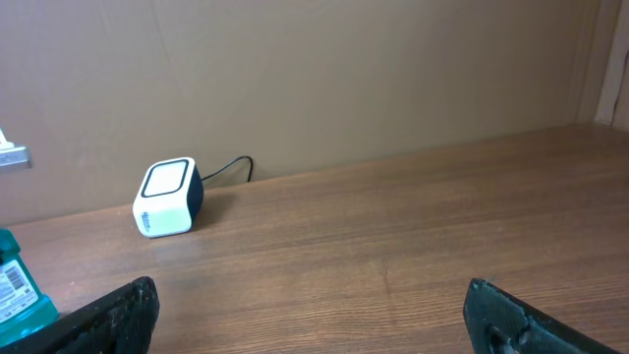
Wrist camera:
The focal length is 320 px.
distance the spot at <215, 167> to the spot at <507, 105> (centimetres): 58
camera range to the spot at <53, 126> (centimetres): 60
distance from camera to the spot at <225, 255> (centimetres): 44
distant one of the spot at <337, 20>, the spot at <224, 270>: spot at <337, 20>
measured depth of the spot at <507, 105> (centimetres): 60
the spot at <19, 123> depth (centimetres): 59
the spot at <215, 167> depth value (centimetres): 64
